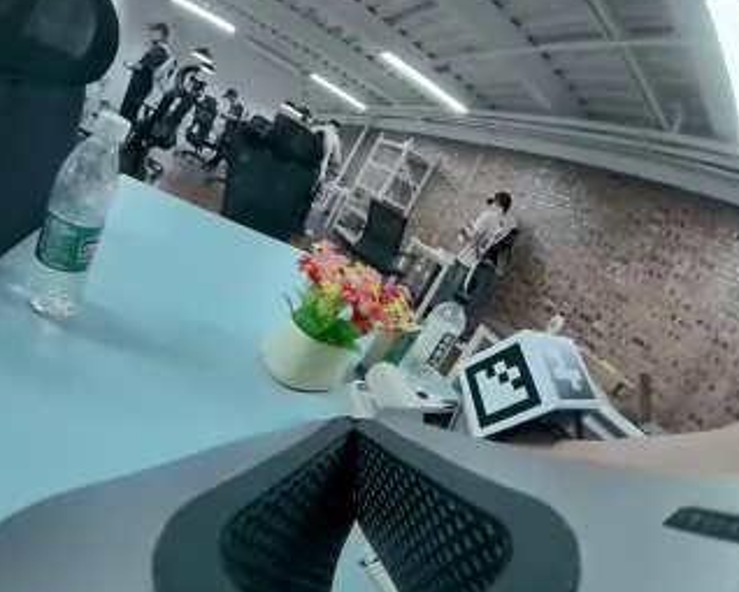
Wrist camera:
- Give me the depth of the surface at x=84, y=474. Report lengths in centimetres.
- Estimated at 21.6 cm.
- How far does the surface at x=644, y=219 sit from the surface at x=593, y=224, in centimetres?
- My estimate is 47.0 cm.
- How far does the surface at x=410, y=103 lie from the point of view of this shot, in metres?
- Around 4.943 m.
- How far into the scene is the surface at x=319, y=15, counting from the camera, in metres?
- Its depth is about 3.684 m.
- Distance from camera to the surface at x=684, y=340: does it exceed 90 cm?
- yes
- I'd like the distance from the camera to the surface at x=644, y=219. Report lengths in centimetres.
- Somewhere near 251.7 cm.
